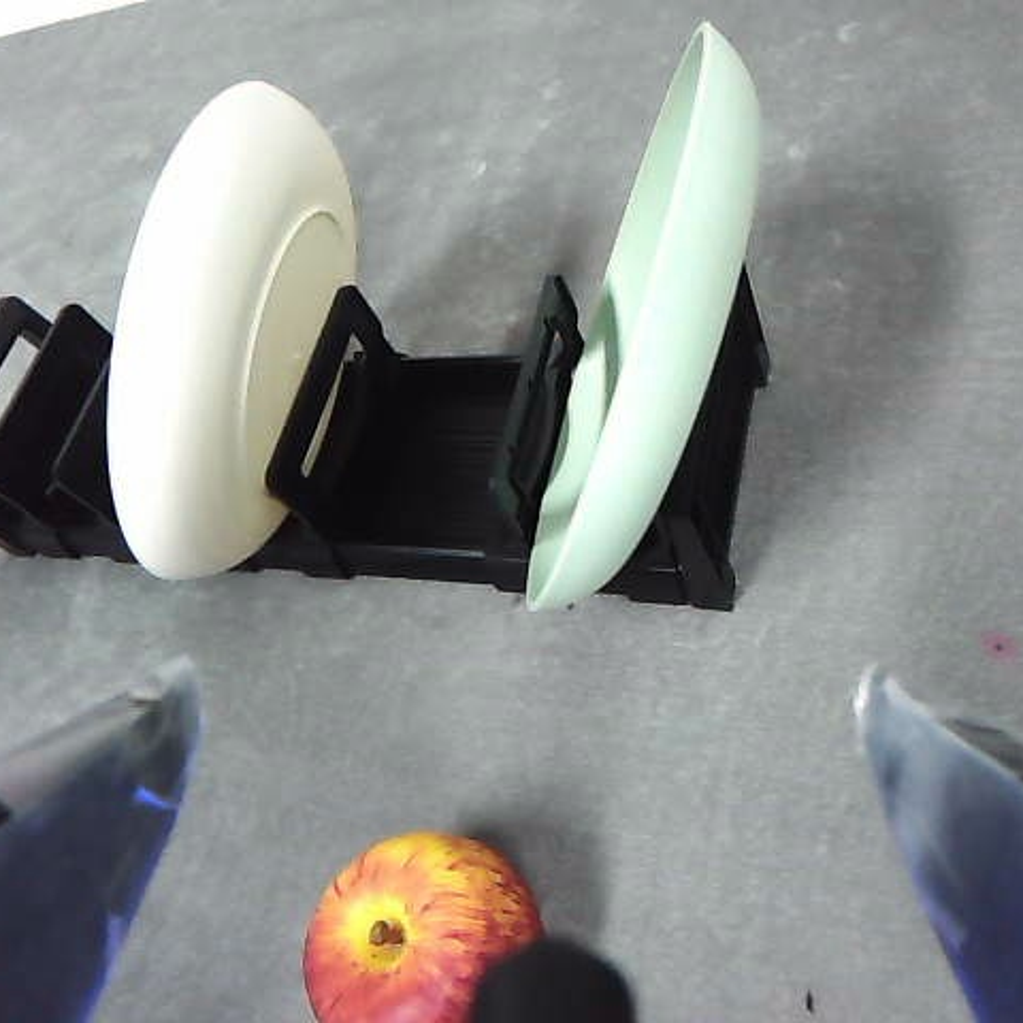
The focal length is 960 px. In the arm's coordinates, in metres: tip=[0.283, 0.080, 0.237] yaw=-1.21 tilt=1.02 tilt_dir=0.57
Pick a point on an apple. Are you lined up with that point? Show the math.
Apple: pixel (427, 906)
Spot straight below the gripper: (748, 975)
Error right in the image ≈ -0.086 m
Error up in the image ≈ 0.012 m
Image right, in the arm's axes = (cos(yaw), sin(yaw)) = (cos(-1.21), sin(-1.21)) = (0.353, -0.936)
Image up, in the arm's axes = (-sin(yaw), cos(yaw)) = (0.936, 0.353)
Move = error right × image right + error up × image up = -0.086 × (0.353, -0.936) + 0.012 × (0.936, 0.353) = (-0.019, 0.085) m
Goal = tip + move = (0.283, 0.080) + (-0.019, 0.085) = (0.264, 0.165) m
Length of the move = √((-0.019)² + 0.085²) = 0.087 m
Lined up (within 0.02 m)? 0.087 ≥ 0.02, so no
